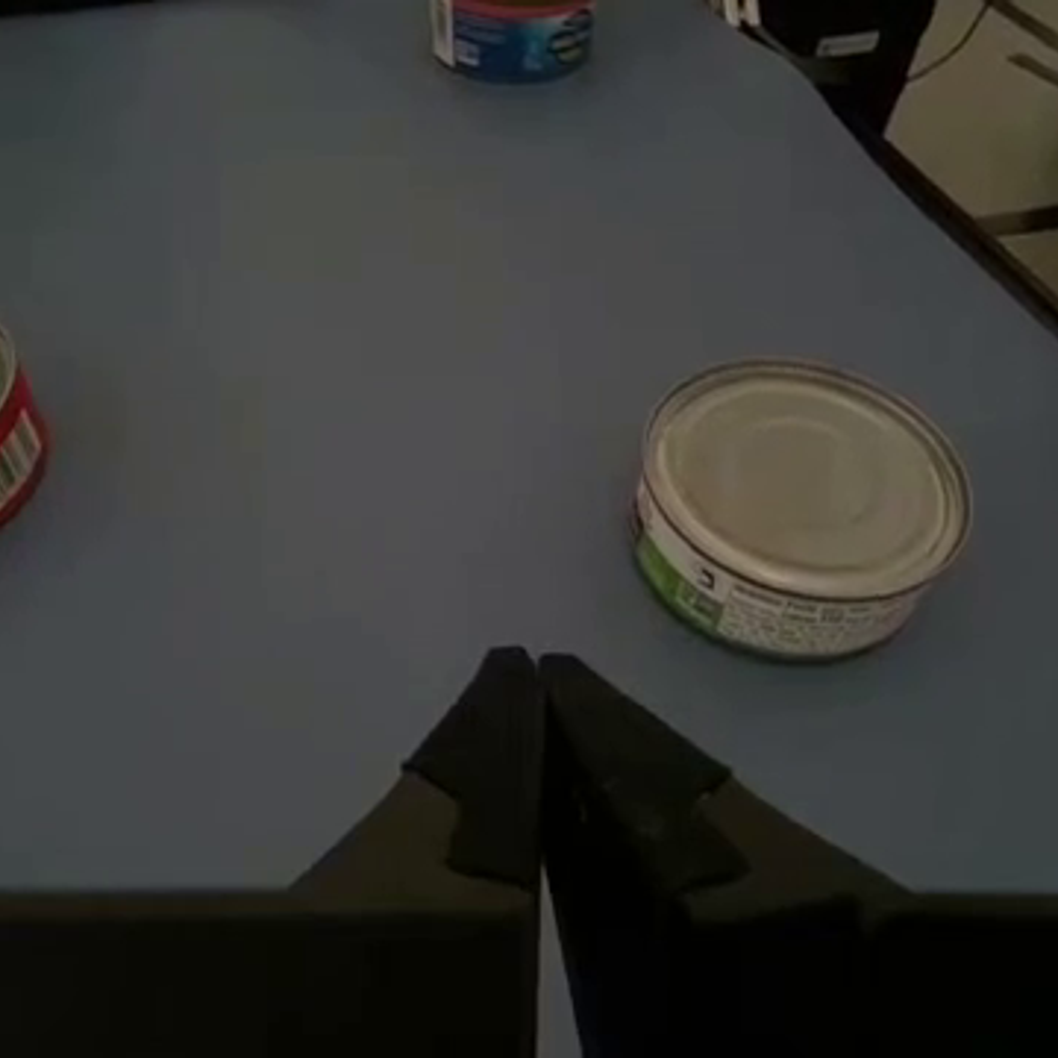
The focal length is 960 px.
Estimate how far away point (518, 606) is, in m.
0.257
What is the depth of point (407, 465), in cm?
28.8
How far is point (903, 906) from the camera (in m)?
0.037
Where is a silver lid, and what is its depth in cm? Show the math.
Position in the image: (803, 474)
Endpoints: (650, 427), (965, 532)
Size in pixels = √((965 − 650)² + (532 − 427)²) = 332 px
Real size ≈ 8.3 cm
Depth = focal length × real size / size in pixels = 960 × 8.3 / 332 = 24.0 cm
